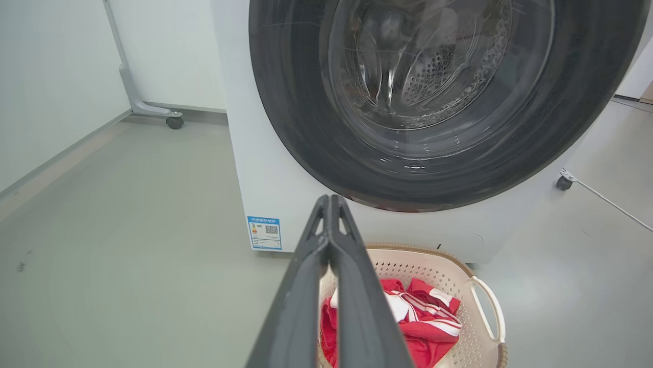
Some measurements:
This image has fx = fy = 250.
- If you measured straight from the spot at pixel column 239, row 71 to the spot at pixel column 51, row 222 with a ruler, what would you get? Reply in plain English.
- The straight-line distance between the spot at pixel column 239, row 71 and the spot at pixel column 51, row 222 is 724 mm.
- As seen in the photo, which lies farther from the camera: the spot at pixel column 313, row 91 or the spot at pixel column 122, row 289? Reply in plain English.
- As for the spot at pixel column 313, row 91 and the spot at pixel column 122, row 289, the farther away is the spot at pixel column 122, row 289.
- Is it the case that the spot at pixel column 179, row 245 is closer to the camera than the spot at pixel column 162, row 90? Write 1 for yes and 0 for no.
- 1
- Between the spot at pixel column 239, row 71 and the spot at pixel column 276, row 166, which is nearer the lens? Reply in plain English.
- Of the spot at pixel column 276, row 166 and the spot at pixel column 239, row 71, the lower depth value goes to the spot at pixel column 239, row 71.
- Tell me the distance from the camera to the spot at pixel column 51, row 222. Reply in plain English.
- The spot at pixel column 51, row 222 appears at a camera distance of 635 mm.
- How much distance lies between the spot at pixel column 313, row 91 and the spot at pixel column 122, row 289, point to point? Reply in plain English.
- The vector from the spot at pixel column 313, row 91 to the spot at pixel column 122, row 289 has a length of 591 mm.
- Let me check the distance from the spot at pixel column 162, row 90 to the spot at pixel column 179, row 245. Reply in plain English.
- As the crow flies, the spot at pixel column 162, row 90 to the spot at pixel column 179, row 245 is 764 mm.
